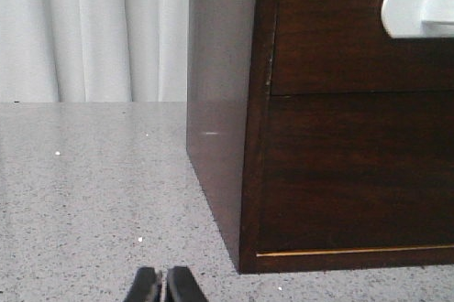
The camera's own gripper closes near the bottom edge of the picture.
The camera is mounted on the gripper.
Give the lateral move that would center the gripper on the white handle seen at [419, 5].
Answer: 13.5 centimetres to the right
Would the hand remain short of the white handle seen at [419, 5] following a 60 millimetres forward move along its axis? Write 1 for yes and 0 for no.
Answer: 1
